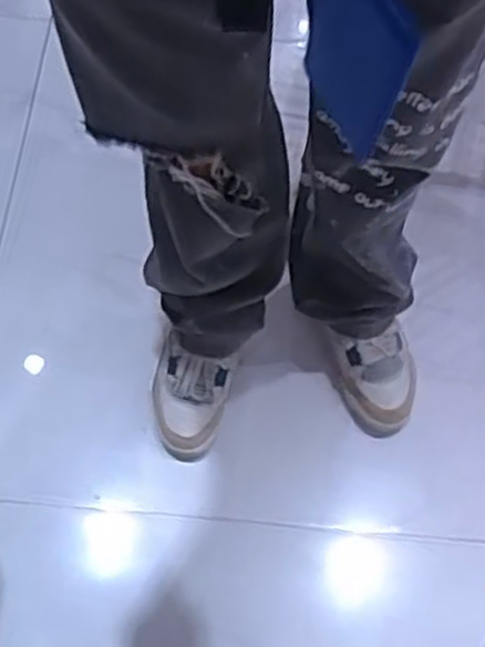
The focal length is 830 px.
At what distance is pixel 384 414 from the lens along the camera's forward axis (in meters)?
1.061

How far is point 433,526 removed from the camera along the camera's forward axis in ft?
3.536

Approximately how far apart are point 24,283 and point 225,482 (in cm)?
40.5

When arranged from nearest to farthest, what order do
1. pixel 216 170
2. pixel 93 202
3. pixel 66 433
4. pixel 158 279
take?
pixel 216 170
pixel 158 279
pixel 66 433
pixel 93 202

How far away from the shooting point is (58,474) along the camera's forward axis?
3.516 feet

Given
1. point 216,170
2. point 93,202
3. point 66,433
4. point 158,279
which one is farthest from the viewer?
point 93,202

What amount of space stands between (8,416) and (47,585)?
226mm

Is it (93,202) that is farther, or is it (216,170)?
(93,202)

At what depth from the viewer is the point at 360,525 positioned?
1087mm

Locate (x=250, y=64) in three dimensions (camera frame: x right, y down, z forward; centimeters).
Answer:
(0.6, -21.2, 67.5)

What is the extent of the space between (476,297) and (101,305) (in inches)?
21.49

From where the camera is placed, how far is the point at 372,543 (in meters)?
1.077

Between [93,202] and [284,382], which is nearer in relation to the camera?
[284,382]

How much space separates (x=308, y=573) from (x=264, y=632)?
93 millimetres

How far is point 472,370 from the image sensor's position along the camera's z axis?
114.8 centimetres

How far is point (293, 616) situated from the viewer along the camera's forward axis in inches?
40.45

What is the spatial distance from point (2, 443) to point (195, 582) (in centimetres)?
30.5

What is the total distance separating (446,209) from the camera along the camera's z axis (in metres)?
1.230

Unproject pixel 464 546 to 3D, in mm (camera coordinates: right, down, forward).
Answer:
(283, 286, 1058)

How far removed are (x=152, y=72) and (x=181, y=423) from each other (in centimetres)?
52.4

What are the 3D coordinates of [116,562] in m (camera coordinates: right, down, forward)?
(-0.159, 0.301, 1.041)

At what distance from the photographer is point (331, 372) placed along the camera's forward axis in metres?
1.116

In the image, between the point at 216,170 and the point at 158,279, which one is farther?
the point at 158,279
